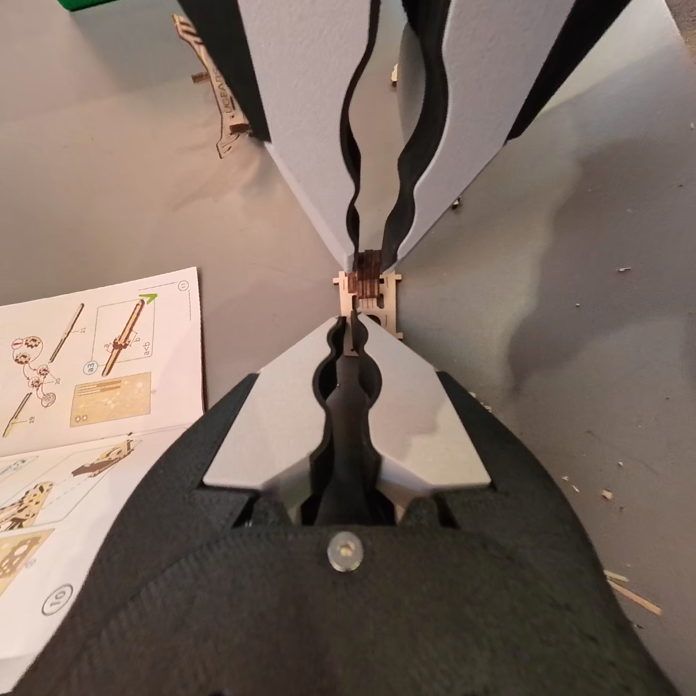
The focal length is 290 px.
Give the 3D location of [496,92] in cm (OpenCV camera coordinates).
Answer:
(3.5, -6.0, 6.8)

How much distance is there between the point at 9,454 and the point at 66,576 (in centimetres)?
11.5

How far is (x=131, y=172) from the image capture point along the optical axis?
193 millimetres

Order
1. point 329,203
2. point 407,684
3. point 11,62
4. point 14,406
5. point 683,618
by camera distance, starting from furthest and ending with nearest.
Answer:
1. point 11,62
2. point 14,406
3. point 683,618
4. point 329,203
5. point 407,684

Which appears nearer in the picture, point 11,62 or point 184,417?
point 184,417

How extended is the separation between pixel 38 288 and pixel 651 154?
1.211 ft

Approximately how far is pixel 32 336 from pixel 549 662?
24.8cm

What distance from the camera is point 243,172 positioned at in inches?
7.34

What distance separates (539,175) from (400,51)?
13.1 centimetres

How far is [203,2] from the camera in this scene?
0.178 feet

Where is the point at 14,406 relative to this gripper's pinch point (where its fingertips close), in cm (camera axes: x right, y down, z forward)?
(-17.6, 4.6, 0.3)

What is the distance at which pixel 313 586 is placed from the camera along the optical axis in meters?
0.045

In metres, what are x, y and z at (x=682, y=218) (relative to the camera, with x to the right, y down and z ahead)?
(0.180, -0.070, 0.157)

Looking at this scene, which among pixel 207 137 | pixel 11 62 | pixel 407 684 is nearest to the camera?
pixel 407 684

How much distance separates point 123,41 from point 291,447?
341 millimetres

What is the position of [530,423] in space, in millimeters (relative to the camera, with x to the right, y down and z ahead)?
(87, 36, 139)

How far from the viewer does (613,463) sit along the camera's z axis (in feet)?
0.433

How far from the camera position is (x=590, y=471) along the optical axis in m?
0.132

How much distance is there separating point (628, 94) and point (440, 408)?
0.245 m

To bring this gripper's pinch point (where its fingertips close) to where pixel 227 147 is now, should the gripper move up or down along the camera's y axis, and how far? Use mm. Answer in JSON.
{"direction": "up", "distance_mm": 102}

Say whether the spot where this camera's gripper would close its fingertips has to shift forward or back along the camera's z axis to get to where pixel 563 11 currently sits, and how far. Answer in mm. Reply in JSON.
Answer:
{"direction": "back", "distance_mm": 95}

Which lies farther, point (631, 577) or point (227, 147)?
point (227, 147)

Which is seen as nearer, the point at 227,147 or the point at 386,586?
the point at 386,586

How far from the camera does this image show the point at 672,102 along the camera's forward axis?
0.573ft

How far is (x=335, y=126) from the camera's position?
0.241ft

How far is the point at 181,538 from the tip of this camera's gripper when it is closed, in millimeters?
114

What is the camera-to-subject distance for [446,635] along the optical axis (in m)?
0.041
